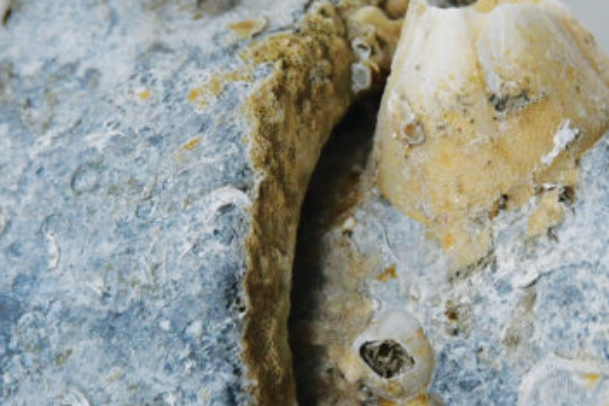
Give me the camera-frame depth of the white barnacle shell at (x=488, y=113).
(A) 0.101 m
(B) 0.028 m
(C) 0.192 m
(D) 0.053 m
(C)
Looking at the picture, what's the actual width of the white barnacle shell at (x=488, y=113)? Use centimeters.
1.7 cm
